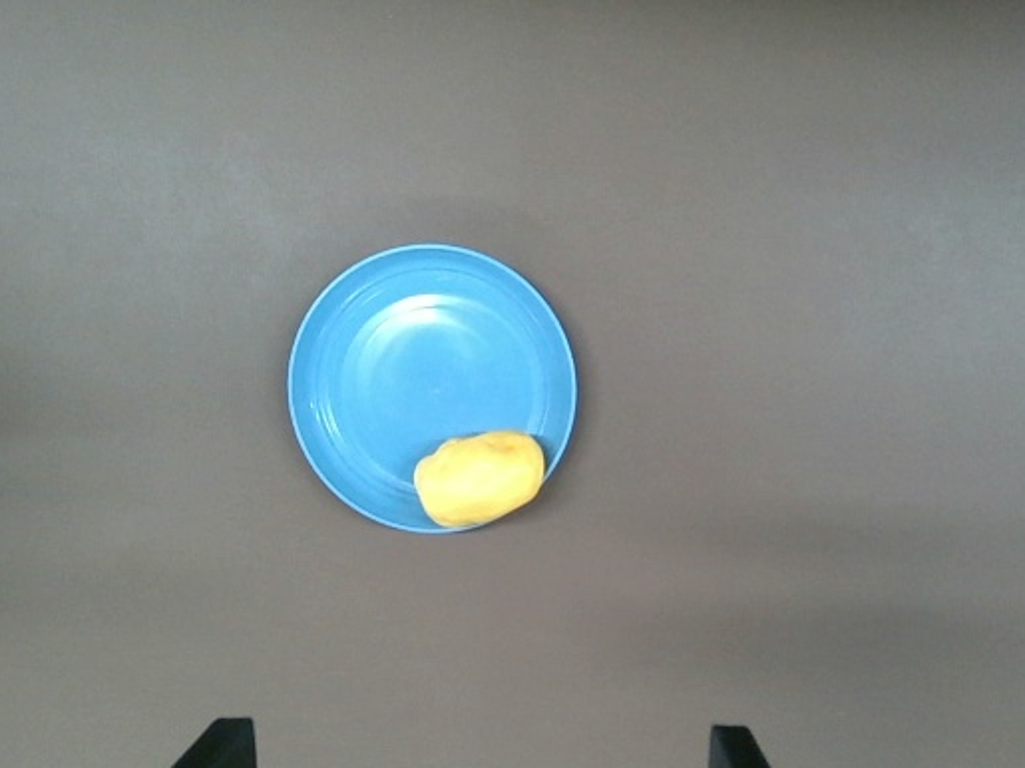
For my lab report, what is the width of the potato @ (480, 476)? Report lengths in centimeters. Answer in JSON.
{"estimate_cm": 5.6}
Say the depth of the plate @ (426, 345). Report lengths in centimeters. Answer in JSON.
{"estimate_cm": 54.9}
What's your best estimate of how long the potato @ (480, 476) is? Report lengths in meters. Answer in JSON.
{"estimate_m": 0.087}
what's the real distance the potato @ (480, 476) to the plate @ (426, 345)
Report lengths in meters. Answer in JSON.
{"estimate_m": 0.108}
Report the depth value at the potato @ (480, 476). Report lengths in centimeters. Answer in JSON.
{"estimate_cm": 51.2}
